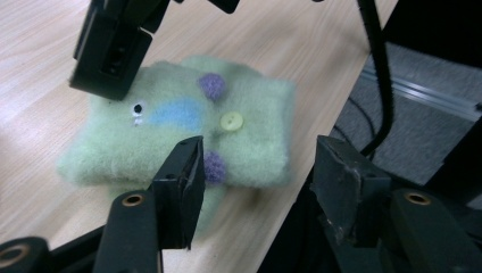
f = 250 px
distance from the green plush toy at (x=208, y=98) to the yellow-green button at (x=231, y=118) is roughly 0.6 inches
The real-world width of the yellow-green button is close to 0.5 inches.
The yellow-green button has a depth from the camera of 5.2 inches.
